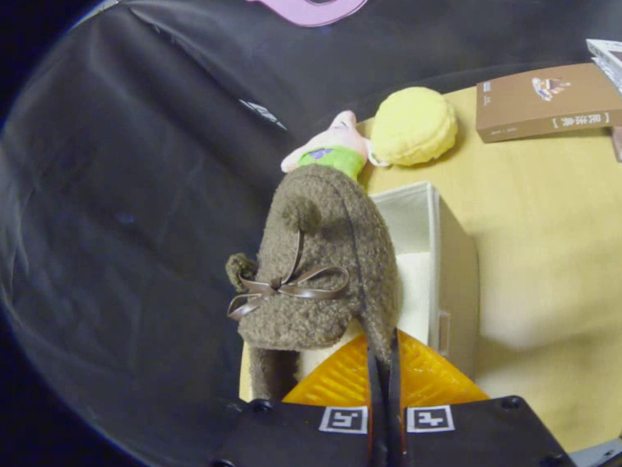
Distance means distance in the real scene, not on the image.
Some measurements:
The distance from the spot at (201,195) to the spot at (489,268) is seven hundred five millimetres.
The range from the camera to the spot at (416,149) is three hundred ninety-eight millimetres.
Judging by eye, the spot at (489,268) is three hundred millimetres from the camera.
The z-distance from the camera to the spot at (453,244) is two hundred twenty-six millimetres.
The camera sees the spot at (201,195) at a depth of seven hundred ten millimetres.
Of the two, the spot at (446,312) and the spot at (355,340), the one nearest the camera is the spot at (355,340).
